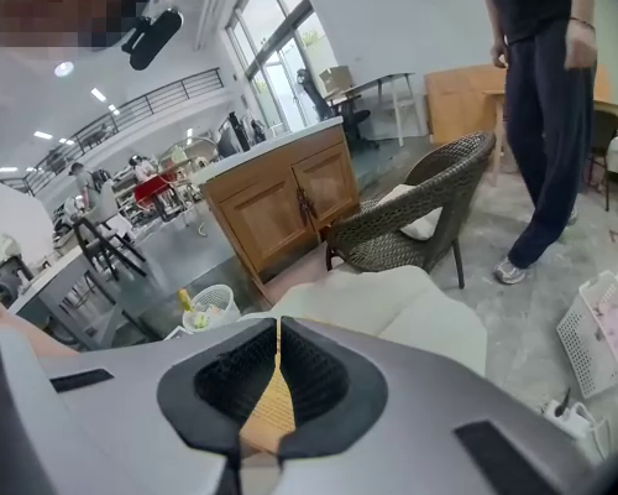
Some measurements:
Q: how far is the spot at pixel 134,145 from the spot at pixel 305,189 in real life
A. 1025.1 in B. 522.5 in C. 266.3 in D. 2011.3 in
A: C. 266.3 in
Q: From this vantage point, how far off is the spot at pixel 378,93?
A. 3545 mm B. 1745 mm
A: B. 1745 mm
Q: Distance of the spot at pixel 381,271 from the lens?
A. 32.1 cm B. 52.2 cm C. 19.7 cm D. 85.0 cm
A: B. 52.2 cm
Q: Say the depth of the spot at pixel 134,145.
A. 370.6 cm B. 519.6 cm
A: A. 370.6 cm
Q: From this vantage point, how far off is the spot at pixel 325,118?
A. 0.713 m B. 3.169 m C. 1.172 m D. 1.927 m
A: D. 1.927 m
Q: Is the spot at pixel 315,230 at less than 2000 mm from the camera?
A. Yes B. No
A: A. Yes
